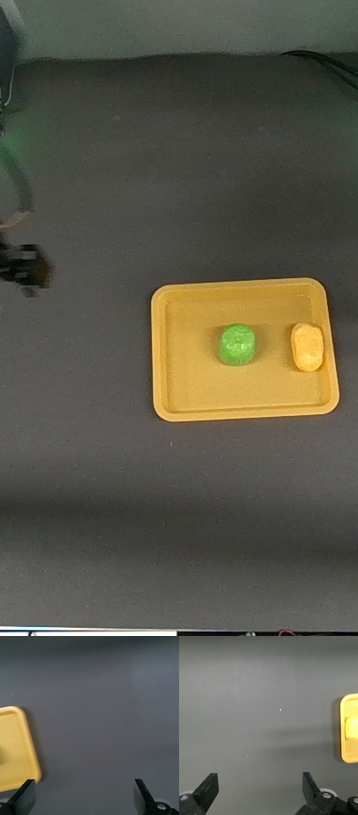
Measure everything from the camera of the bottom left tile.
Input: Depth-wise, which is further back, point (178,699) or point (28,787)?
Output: Point (178,699)
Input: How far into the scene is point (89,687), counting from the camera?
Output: 21.2 inches
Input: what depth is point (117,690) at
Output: 21.5 inches
